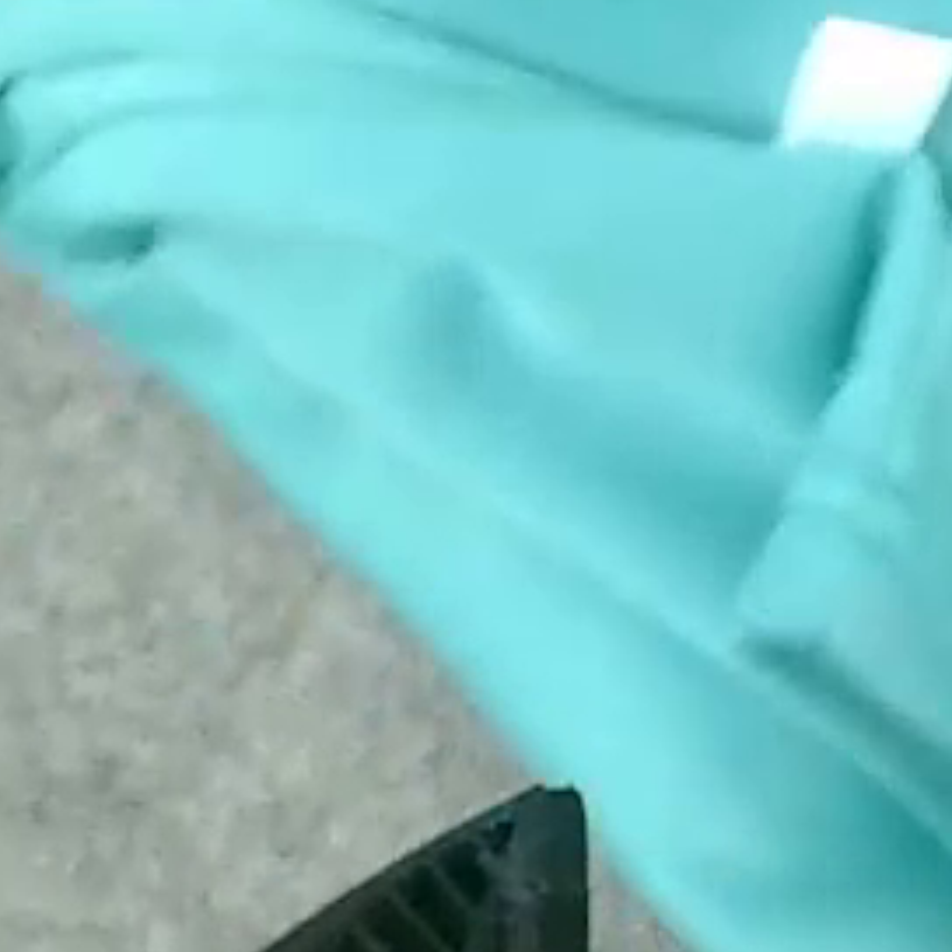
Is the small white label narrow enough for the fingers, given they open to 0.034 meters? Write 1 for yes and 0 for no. 1
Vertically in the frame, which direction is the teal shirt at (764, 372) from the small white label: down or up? Down
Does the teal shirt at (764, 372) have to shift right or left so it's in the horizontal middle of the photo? Left
